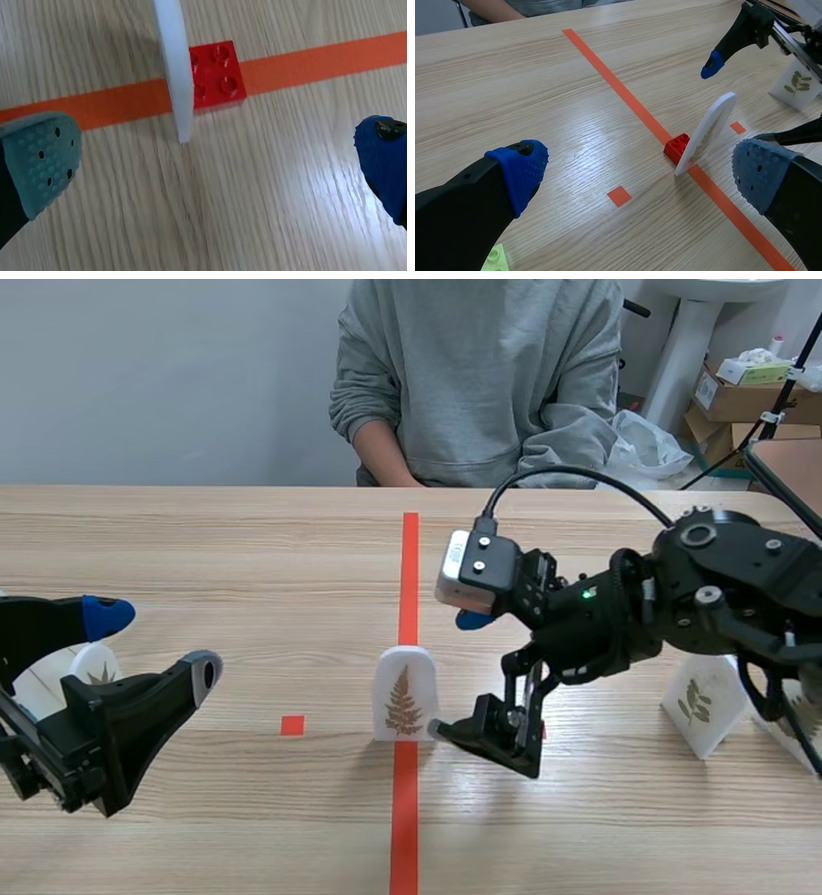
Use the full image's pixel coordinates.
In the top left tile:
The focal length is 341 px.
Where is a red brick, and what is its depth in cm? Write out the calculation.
Position in the image: (219, 76)
Edge pixels: (210, 44), (221, 103)
Apparent size = √((221 − 210)² + (103 − 44)²) = 60 px
Actual size ≈ 3.1 cm
Distance from the camera = focal length × actual size / apparent size = 341 × 3.1 / 60 = 17.6 cm
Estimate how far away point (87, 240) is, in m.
0.17
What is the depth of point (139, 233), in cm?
17.5
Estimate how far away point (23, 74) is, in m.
0.18
